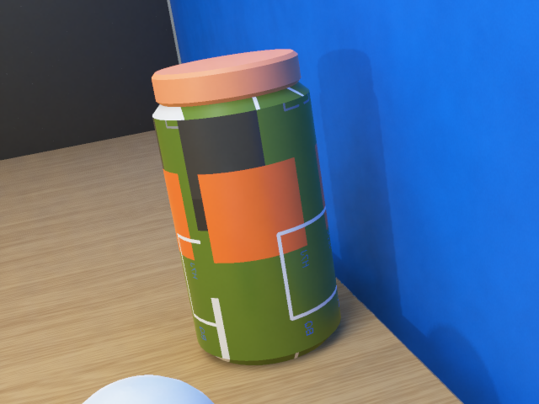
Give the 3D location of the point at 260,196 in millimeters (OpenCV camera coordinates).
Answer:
(-4, -2, 333)

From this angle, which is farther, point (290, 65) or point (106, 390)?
point (290, 65)

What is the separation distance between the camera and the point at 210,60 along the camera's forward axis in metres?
0.373

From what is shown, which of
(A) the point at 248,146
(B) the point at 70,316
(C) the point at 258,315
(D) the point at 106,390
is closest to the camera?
(D) the point at 106,390

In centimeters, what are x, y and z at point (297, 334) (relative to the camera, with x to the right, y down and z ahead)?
(1.4, 6.4, 35.5)

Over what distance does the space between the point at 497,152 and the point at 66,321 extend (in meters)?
0.294

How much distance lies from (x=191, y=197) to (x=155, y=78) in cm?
5.8

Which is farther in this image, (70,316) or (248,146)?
(70,316)

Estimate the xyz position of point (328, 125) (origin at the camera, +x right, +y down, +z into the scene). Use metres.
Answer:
(0.037, -0.048, 0.464)

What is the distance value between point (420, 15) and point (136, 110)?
0.829 meters

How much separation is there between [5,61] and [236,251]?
31.75 inches

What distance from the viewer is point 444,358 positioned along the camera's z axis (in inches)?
14.26

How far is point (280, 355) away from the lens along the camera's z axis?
0.356 m

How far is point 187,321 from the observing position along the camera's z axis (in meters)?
0.427

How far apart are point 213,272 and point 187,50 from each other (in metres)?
0.716

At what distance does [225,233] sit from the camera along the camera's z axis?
33.9 cm

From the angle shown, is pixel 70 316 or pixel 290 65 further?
pixel 70 316

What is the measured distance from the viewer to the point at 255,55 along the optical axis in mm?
360

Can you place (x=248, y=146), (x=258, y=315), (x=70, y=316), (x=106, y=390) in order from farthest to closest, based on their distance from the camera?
1. (x=70, y=316)
2. (x=258, y=315)
3. (x=248, y=146)
4. (x=106, y=390)

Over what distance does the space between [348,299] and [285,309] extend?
0.266ft

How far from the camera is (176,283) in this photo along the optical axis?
488 millimetres

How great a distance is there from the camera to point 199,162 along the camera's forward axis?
332 millimetres

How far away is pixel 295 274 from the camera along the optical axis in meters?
0.348
